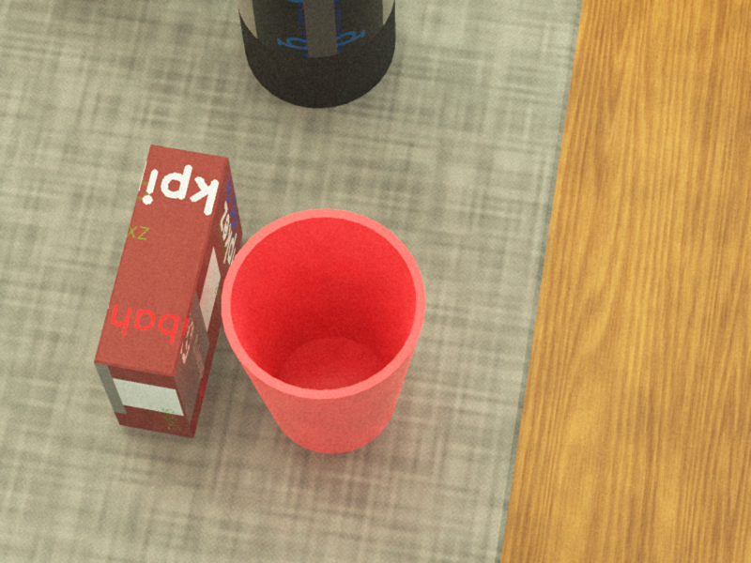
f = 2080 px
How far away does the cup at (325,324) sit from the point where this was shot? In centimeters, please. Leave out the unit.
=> 76.2
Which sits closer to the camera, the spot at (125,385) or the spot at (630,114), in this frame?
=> spot at (125,385)
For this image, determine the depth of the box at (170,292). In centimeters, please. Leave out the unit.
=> 70.9
